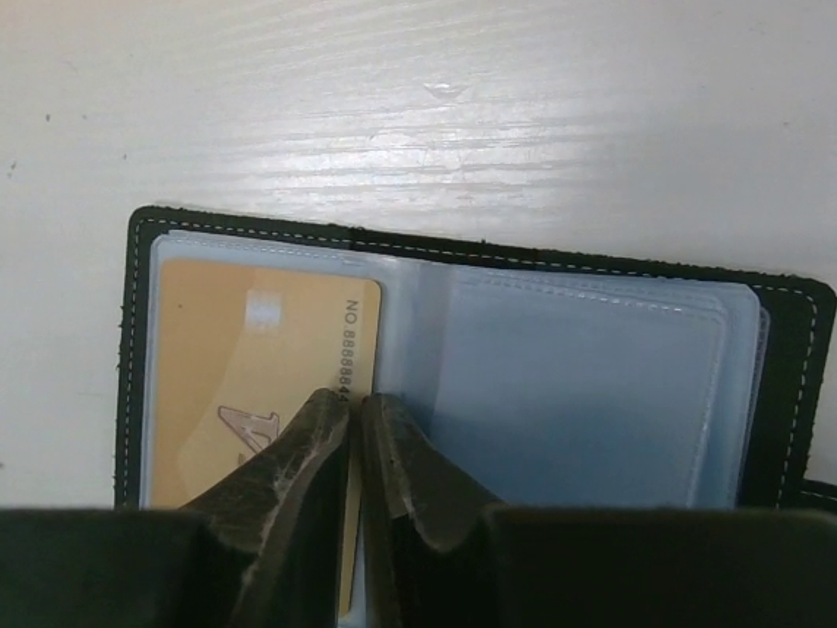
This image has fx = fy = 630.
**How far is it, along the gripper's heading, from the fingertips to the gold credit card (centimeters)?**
1.7 centimetres

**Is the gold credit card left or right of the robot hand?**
left

